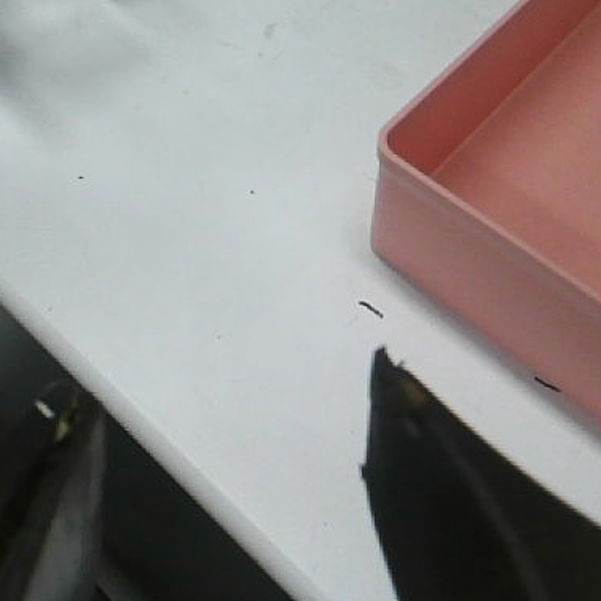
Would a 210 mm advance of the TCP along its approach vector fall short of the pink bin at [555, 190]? yep
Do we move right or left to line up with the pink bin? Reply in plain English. Right, that's it.
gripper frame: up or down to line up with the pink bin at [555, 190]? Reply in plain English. Move down.
